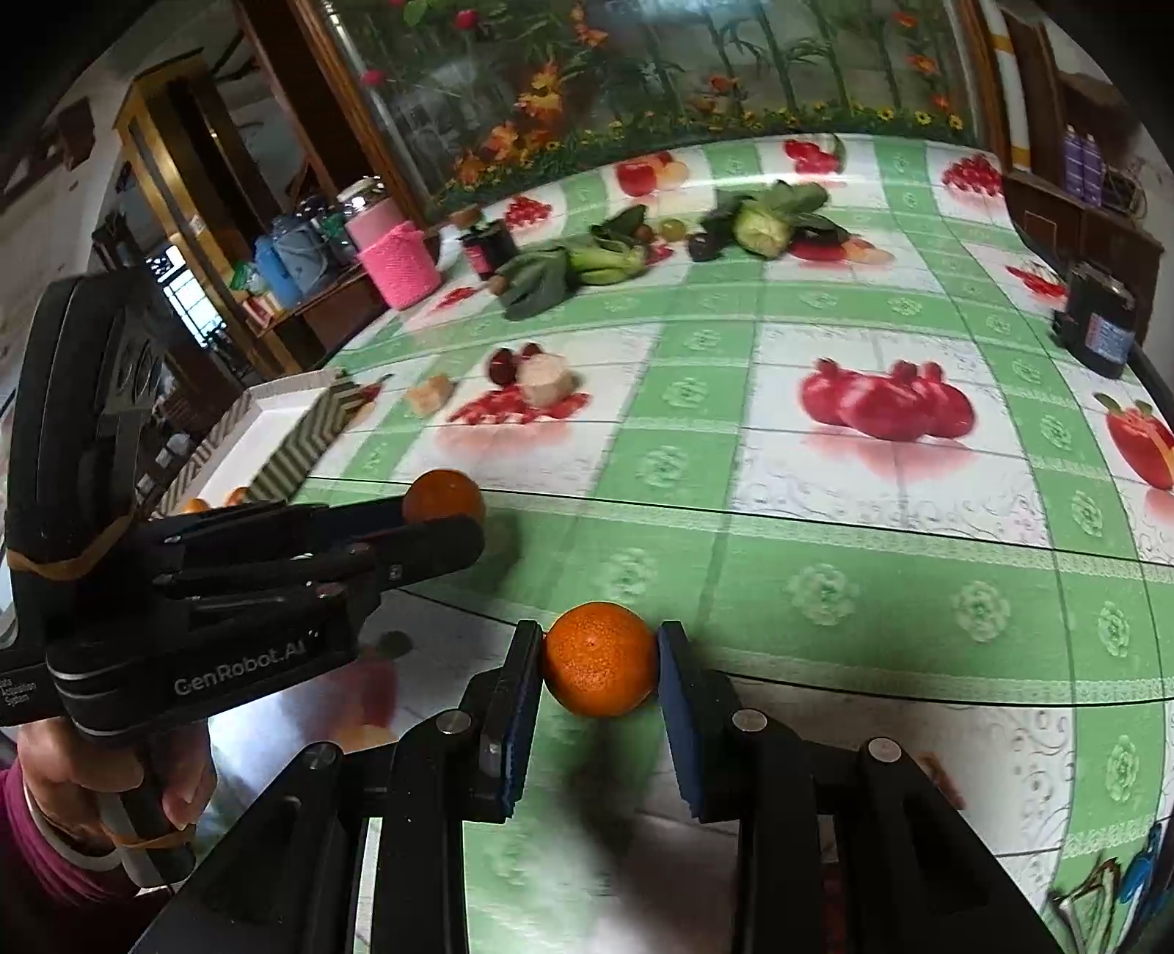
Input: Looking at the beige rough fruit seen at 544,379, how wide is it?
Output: Roughly 2.7 centimeters
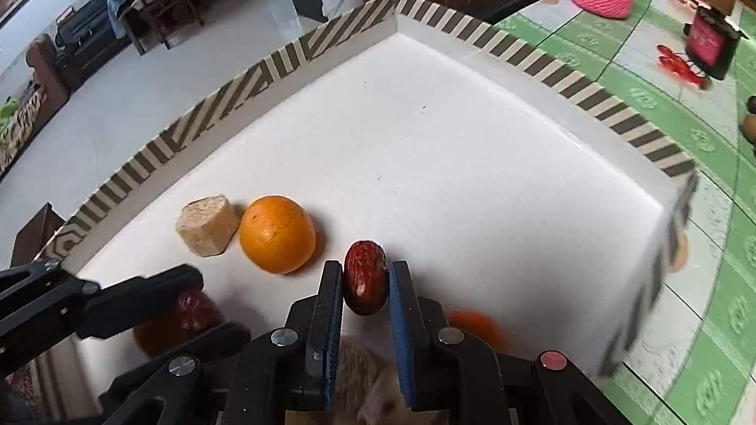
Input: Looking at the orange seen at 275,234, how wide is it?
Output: Roughly 3.3 centimeters
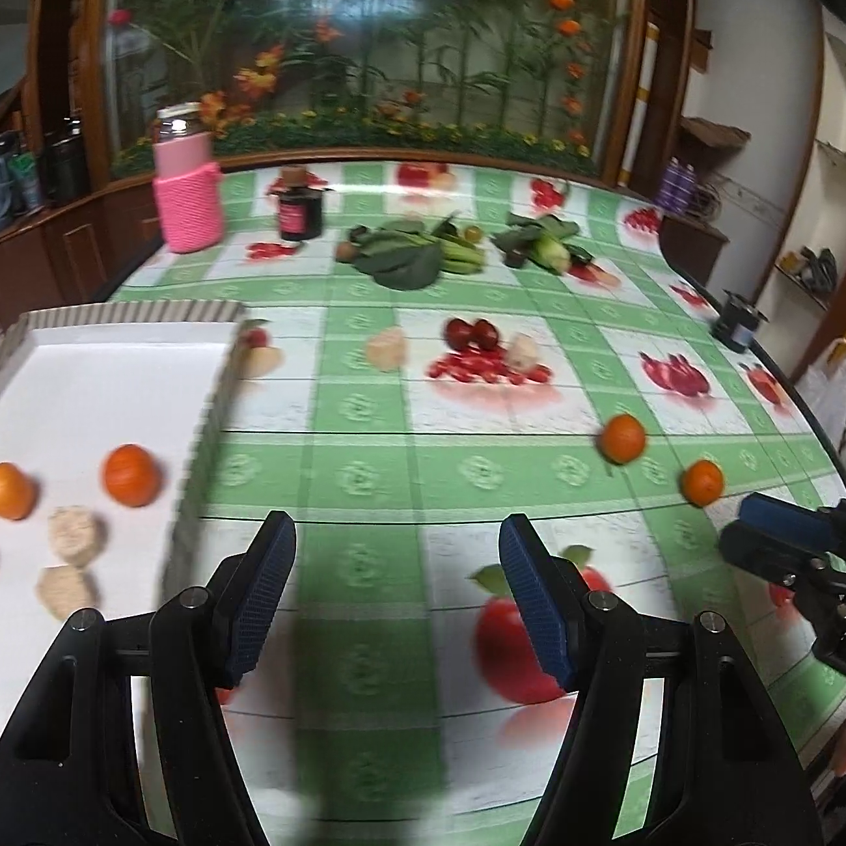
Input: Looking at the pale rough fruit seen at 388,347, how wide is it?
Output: Roughly 2.9 centimeters
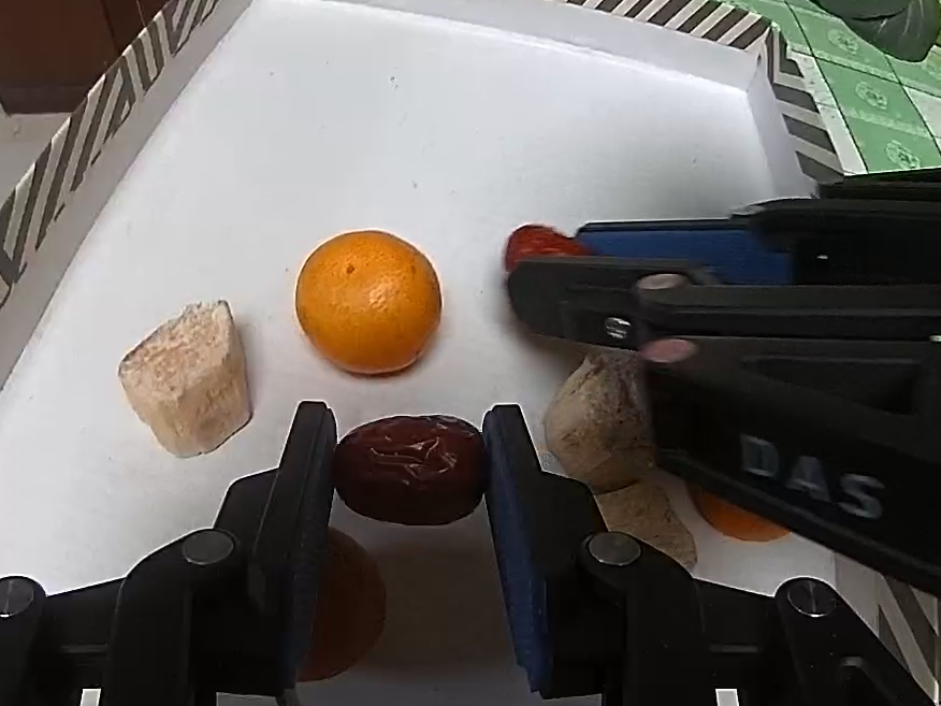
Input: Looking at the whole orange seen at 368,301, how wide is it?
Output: Roughly 3.2 centimeters
